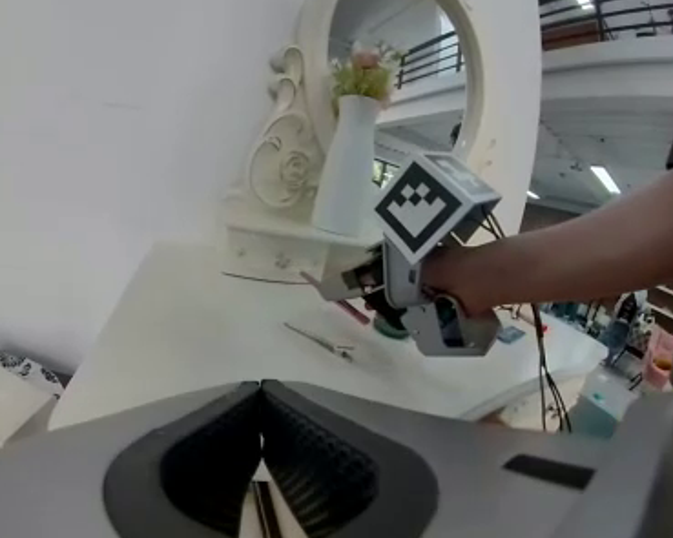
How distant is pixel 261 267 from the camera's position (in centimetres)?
41.2

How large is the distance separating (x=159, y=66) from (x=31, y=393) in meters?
0.652

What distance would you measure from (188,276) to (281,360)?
0.210 metres

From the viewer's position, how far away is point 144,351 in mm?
188

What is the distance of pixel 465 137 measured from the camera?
698mm

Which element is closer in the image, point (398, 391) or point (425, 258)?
point (425, 258)

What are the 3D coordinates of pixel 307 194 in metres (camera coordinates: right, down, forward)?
(-0.053, -0.146, 0.523)

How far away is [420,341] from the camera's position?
9.82 inches

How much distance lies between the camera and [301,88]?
0.452 meters

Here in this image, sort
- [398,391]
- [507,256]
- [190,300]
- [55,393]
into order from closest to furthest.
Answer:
[507,256] → [398,391] → [190,300] → [55,393]

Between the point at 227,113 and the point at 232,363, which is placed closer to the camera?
the point at 232,363

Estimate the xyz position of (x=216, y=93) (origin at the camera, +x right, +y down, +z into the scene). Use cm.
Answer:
(-20.6, -32.8, 41.7)

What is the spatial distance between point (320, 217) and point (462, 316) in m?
0.303

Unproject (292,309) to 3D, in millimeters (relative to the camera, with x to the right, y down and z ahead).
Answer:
(-56, 53, 358)

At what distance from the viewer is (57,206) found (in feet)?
1.113

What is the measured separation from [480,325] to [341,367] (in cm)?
13.1

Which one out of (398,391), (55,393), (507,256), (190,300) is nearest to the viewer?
(507,256)

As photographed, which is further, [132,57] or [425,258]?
[132,57]

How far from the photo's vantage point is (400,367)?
0.297 meters

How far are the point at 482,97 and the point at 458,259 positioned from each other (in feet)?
2.244

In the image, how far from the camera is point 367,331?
1.177 feet

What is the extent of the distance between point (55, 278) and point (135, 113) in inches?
14.90

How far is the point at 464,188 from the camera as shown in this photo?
0.198m
